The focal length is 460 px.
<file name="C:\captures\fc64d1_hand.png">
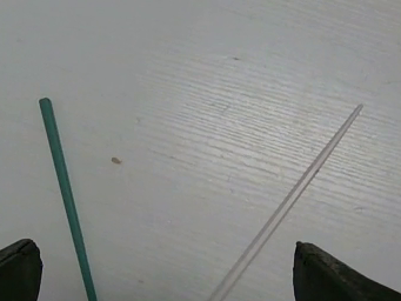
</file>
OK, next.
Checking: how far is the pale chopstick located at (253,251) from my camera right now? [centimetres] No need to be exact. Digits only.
29
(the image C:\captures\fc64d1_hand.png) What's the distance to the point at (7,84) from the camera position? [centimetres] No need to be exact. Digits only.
31
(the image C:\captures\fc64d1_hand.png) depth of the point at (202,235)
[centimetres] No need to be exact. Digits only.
29
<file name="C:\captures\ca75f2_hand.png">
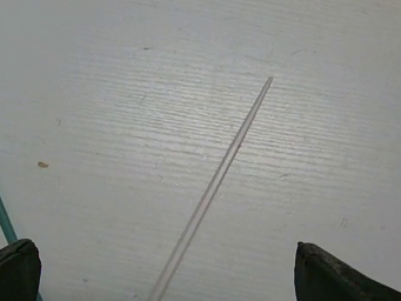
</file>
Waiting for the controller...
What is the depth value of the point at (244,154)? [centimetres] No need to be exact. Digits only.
30
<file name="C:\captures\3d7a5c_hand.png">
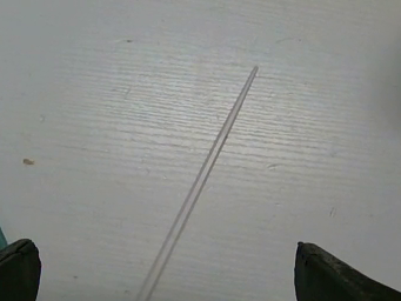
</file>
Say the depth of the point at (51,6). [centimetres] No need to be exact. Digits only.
31
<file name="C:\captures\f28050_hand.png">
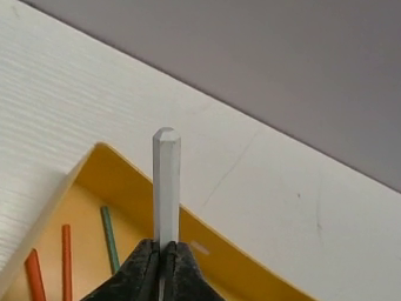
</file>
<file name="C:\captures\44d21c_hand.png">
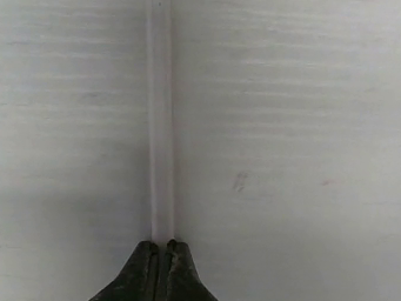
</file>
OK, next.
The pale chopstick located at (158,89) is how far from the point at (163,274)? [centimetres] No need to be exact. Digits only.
5
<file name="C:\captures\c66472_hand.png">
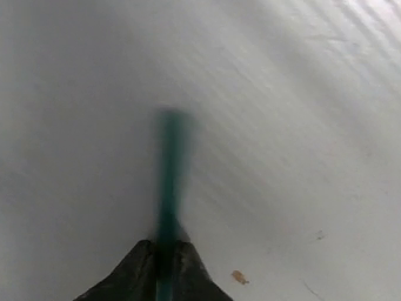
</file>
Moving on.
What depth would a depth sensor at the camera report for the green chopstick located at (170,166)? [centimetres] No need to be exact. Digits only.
13
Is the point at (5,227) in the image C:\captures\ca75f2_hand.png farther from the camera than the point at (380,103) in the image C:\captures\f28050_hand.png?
no
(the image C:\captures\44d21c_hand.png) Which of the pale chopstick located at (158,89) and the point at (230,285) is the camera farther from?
point at (230,285)
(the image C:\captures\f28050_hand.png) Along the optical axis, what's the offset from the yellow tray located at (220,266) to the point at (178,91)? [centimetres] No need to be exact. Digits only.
6
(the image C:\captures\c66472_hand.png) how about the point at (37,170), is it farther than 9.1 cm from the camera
yes
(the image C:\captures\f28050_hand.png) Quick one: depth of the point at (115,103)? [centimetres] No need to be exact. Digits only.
32
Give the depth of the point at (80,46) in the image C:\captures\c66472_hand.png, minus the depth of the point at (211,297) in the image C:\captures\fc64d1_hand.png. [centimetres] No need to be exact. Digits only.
-17
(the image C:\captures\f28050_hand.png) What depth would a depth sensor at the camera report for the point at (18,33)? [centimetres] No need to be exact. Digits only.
30
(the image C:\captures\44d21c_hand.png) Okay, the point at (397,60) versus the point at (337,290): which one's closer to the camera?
point at (397,60)
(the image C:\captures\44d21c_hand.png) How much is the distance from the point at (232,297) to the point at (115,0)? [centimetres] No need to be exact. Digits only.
10
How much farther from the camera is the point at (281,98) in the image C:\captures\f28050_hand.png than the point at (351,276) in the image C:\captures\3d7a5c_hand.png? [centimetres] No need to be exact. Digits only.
25
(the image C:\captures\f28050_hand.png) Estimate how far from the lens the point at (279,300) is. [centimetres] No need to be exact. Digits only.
30
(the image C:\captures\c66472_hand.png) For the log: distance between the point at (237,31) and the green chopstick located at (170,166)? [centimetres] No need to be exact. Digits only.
4
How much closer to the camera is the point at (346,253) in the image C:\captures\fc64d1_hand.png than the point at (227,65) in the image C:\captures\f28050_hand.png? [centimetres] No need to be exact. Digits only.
5
